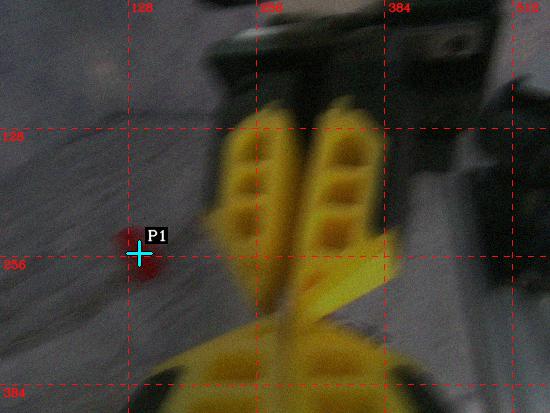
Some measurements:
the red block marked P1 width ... 25mm
